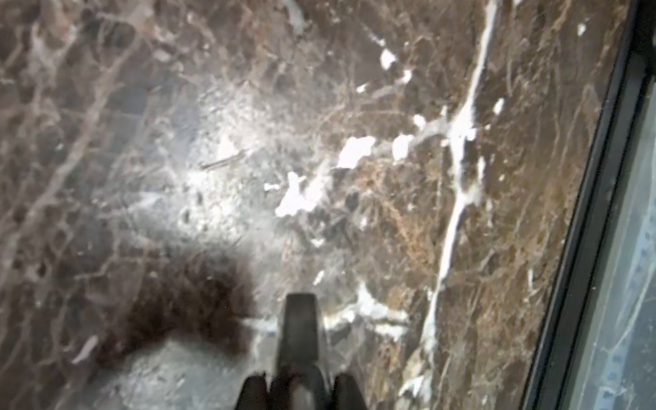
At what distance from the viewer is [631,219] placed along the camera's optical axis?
28.8 centimetres

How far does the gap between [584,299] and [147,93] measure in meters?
0.263

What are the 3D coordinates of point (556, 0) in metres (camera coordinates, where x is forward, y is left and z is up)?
(0.191, -0.098, 0.083)

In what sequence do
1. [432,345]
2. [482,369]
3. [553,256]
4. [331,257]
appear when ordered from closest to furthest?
1. [331,257]
2. [432,345]
3. [482,369]
4. [553,256]

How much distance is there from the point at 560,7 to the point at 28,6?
7.98 inches

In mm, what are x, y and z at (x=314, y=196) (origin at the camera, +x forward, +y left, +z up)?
(127, 4, 3)

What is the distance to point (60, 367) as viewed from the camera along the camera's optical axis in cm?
9.3

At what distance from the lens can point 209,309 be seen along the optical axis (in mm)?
113

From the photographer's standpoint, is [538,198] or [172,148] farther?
[538,198]

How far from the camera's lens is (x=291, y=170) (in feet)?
0.394

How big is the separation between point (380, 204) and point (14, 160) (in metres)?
0.100

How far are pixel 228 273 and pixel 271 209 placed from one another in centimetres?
1.8

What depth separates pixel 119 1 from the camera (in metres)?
0.083

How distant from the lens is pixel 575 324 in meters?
0.268

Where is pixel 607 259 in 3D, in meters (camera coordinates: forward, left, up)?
(0.277, -0.161, -0.028)

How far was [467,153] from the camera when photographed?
0.561 ft

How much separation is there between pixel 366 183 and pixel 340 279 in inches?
1.13

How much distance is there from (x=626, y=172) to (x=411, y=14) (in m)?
0.204

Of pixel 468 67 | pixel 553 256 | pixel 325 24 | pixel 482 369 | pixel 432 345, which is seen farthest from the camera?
pixel 553 256

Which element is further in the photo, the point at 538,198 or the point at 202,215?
the point at 538,198

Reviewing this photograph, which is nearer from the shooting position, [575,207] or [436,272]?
[436,272]

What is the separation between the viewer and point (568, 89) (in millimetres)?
213

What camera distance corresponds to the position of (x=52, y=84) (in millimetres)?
80
